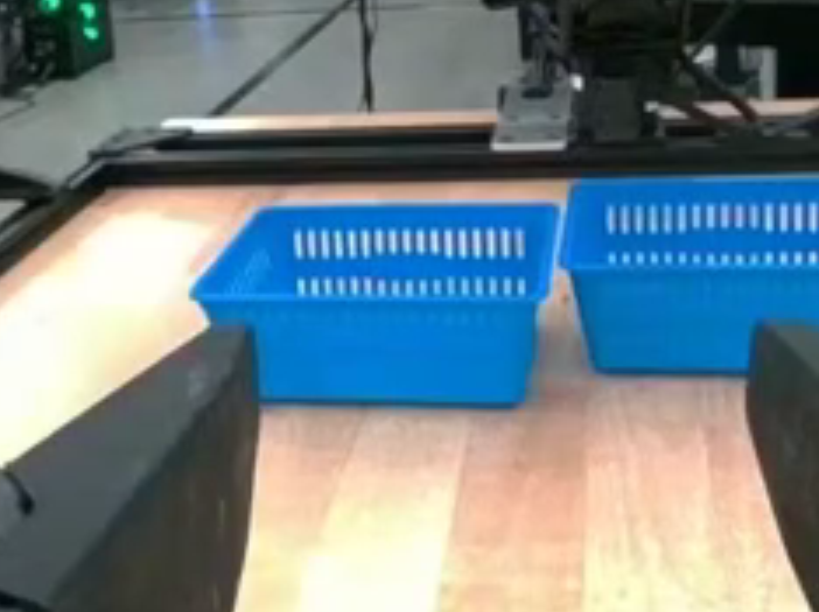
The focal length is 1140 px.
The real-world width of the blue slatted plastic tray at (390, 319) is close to 5.5 inches.
